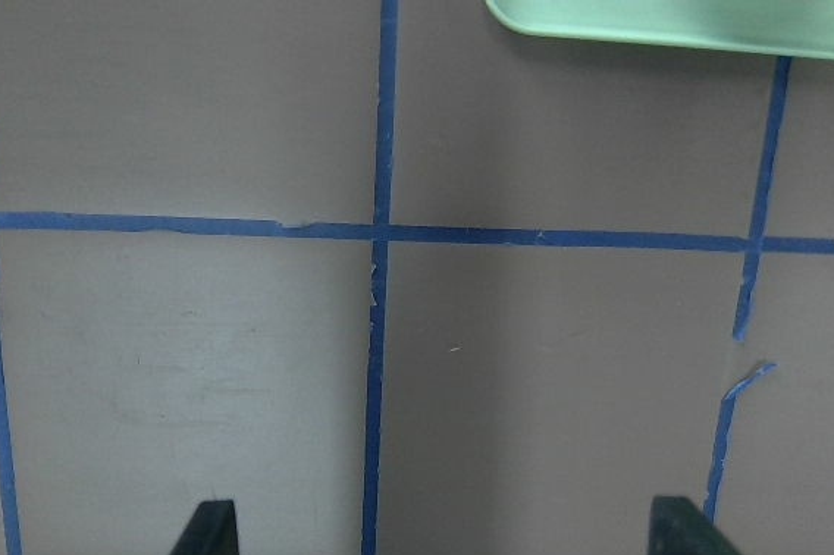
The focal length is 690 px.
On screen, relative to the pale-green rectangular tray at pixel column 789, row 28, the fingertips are lower.
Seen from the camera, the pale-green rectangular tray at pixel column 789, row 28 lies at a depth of 16.0 in.
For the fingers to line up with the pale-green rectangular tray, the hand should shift 8.6 in to the right.
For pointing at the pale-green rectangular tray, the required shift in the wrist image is up.
